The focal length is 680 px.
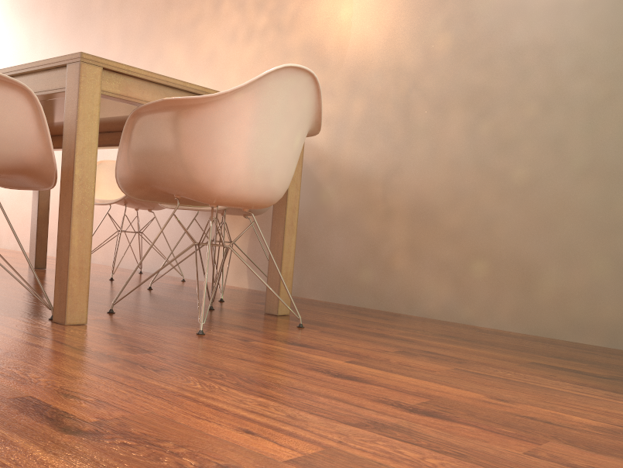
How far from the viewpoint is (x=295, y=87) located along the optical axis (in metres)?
2.23

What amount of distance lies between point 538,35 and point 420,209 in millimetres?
876

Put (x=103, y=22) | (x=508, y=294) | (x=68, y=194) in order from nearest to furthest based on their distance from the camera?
(x=68, y=194)
(x=508, y=294)
(x=103, y=22)

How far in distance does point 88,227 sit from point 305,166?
1812 millimetres

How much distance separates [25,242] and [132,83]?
13.0ft

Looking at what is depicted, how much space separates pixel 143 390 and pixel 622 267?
2044 mm

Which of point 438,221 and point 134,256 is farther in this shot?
point 134,256

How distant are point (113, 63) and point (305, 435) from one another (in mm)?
1439

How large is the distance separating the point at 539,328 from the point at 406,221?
80 cm

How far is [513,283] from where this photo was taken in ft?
9.64

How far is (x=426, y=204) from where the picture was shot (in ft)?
10.6

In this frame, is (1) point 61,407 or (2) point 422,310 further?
(2) point 422,310

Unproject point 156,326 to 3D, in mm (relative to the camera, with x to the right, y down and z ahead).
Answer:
(-500, 298, 2169)

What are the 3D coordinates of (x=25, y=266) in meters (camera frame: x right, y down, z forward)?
(-1.78, 0.20, 4.17)

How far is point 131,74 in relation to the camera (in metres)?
2.16

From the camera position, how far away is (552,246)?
2847 millimetres

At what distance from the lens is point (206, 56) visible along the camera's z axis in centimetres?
430

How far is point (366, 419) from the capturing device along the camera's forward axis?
1.26 meters

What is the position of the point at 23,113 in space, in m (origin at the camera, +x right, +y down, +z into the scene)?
(-0.84, -0.35, 1.99)

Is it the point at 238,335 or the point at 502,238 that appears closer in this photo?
the point at 238,335

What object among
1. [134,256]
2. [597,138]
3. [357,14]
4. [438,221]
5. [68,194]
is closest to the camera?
[68,194]

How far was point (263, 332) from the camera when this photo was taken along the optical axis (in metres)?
2.25

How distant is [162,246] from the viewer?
448 centimetres
